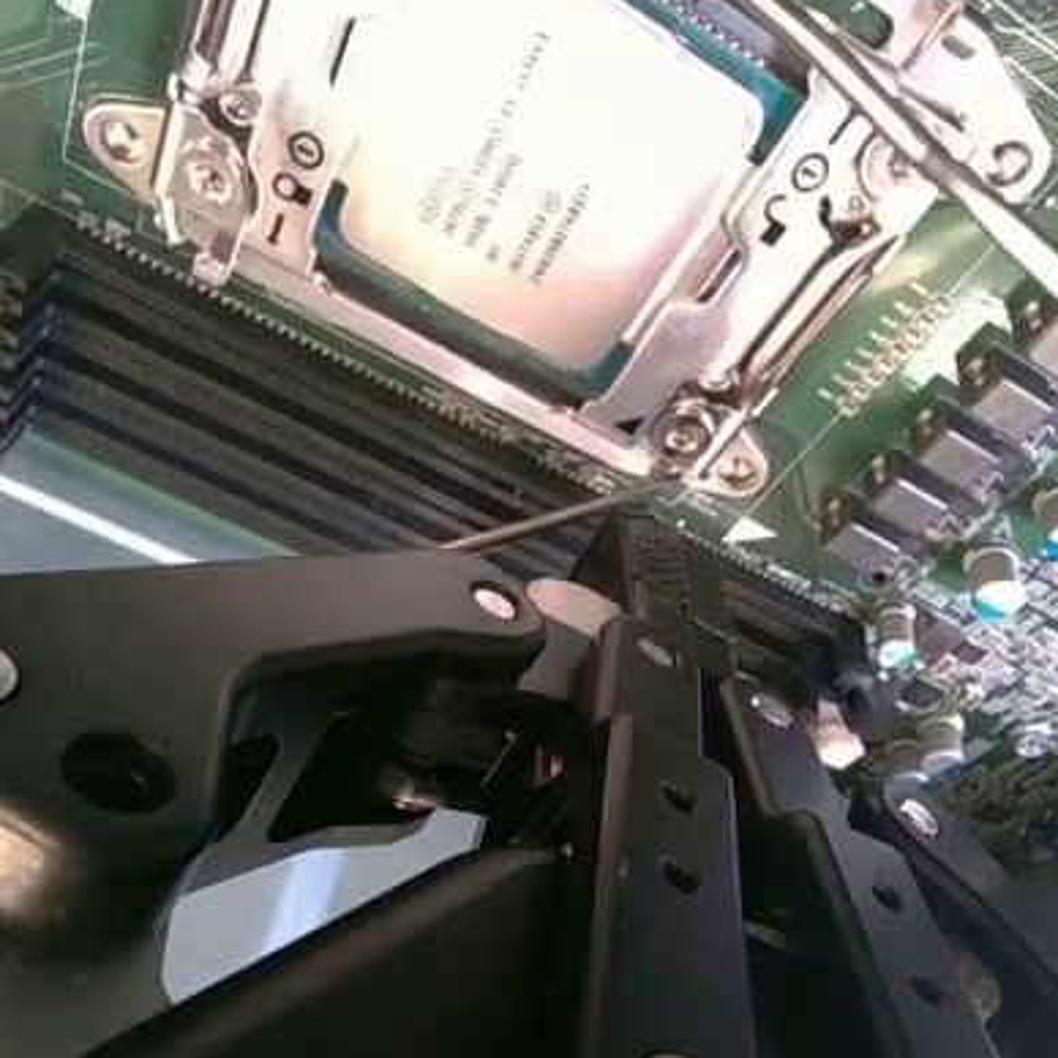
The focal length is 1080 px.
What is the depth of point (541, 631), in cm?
11.5
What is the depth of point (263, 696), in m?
0.087
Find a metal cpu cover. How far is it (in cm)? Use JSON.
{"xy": [565, 200], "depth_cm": 12.8}
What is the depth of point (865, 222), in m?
0.130
